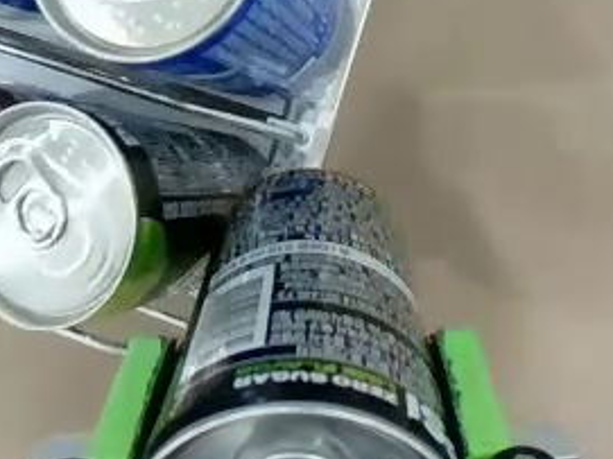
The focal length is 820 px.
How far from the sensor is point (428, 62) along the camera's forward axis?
288 millimetres

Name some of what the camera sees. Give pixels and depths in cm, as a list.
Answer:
- tilted can (299,442): 10.7 cm

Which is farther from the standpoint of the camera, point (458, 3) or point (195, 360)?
point (458, 3)

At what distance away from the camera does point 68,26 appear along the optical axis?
15.9cm

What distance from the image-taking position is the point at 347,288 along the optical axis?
135mm

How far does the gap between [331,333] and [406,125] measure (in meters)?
0.182

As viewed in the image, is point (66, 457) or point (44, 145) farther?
point (44, 145)

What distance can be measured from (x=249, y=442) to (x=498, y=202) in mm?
202

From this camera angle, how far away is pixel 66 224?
0.181m

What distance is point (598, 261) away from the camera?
11.22 inches

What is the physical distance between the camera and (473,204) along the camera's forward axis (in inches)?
11.43

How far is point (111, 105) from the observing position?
11.82 inches

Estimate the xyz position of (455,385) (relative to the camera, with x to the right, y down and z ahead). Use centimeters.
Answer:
(2.4, 2.6, 13.2)

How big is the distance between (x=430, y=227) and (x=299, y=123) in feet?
0.199

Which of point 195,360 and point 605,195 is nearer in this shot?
point 195,360

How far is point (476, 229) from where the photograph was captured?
29.1 cm

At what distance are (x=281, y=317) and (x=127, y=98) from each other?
0.637 ft

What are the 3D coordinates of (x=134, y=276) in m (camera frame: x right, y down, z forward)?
(-0.039, 0.011, 0.182)
